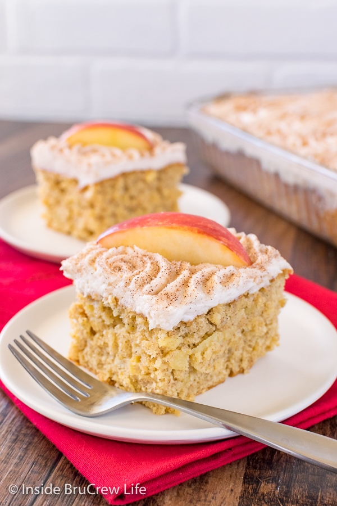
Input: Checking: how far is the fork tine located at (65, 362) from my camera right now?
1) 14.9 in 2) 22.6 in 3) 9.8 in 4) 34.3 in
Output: 1
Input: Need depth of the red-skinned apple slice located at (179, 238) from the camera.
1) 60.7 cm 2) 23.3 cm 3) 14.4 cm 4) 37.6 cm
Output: 4
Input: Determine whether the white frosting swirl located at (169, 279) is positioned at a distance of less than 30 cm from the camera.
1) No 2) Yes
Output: 1
